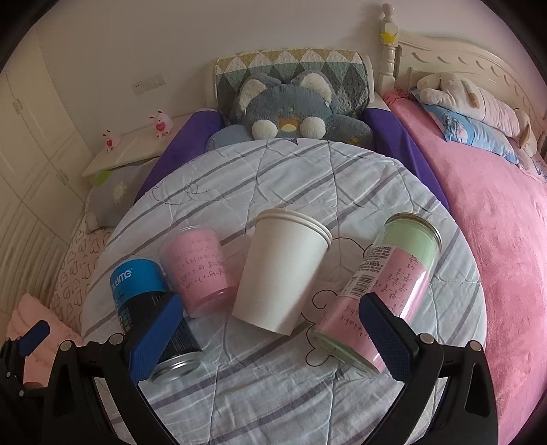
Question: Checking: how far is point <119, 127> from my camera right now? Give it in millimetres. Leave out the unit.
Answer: 1113

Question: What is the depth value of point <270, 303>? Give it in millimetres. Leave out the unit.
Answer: 150

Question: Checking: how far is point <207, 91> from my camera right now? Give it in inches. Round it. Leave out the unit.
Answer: 30

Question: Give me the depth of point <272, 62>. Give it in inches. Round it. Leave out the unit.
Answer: 27

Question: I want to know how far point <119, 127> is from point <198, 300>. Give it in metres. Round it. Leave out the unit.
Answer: 1.65

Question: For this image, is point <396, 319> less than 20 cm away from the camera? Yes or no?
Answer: yes

